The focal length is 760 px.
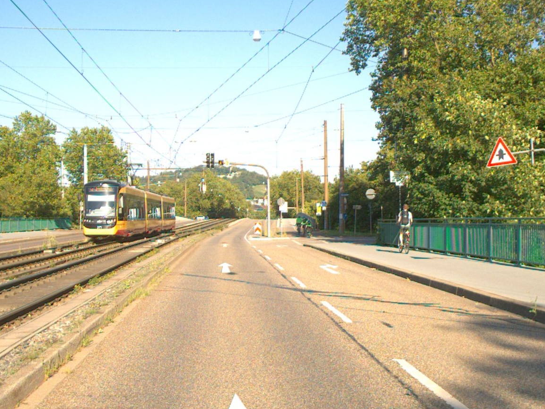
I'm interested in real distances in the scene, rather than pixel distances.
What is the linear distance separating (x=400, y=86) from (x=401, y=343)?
110 ft

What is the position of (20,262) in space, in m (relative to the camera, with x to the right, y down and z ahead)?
(-9.08, 2.00, 27.14)

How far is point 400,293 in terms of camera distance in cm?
1596

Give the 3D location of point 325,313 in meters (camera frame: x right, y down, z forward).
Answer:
(0.87, 1.69, 12.45)

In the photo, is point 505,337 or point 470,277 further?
point 470,277

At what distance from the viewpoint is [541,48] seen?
42.0 m

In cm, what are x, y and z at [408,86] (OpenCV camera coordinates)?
(766, -632, 4335)

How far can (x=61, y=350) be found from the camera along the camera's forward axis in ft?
26.1

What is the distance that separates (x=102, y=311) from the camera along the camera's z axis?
1120 centimetres

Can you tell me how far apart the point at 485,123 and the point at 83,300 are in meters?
23.1

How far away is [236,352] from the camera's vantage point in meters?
8.69

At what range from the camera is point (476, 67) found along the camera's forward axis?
41008mm

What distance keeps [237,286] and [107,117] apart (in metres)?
29.5

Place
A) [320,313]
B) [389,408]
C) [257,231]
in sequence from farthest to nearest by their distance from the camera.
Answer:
[257,231], [320,313], [389,408]

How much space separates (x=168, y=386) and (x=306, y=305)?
680cm

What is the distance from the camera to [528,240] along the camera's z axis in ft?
71.2

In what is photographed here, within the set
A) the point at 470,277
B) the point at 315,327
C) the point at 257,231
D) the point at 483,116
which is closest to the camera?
the point at 315,327

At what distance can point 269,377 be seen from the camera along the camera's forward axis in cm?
742

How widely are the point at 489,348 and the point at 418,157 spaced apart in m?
25.1

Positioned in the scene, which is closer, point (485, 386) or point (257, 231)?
point (485, 386)

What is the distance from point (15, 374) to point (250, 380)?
7.06 ft

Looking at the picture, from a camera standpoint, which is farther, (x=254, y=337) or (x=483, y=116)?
(x=483, y=116)

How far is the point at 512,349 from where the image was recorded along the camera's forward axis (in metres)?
9.34
